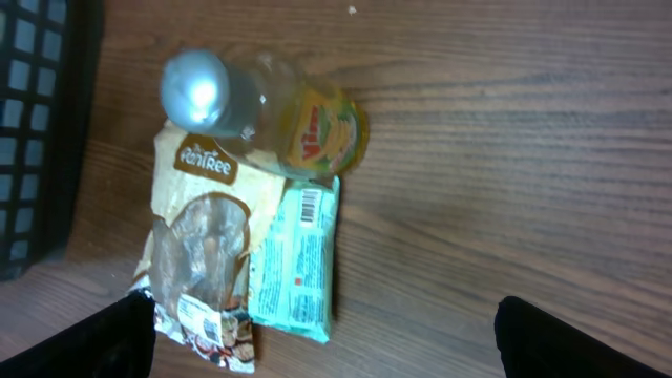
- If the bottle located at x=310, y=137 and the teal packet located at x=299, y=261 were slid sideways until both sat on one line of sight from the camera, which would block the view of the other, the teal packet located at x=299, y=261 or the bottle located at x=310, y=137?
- the bottle
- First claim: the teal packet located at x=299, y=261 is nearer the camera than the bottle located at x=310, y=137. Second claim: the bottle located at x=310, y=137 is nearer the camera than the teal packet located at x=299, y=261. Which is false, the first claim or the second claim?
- the first claim
